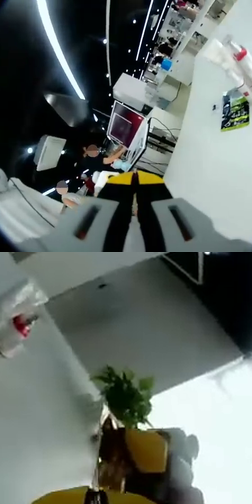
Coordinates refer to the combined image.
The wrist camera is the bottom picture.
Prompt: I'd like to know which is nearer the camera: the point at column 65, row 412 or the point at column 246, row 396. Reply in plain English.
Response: Looking at the point at column 65, row 412 and the point at column 246, row 396, what sits nearer the lens is the point at column 65, row 412.

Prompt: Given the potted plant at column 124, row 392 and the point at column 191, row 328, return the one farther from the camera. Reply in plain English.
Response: Of the two, the potted plant at column 124, row 392 and the point at column 191, row 328, the farther is the point at column 191, row 328.

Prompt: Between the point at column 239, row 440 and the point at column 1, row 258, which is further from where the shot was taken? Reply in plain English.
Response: Comparing the point at column 1, row 258 with the point at column 239, row 440, the object at greater depth is the point at column 239, row 440.

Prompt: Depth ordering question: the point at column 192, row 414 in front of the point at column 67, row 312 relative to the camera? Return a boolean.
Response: true

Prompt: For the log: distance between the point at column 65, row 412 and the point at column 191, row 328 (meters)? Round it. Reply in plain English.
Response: Straight-line distance, the point at column 65, row 412 to the point at column 191, row 328: 2.5 m.

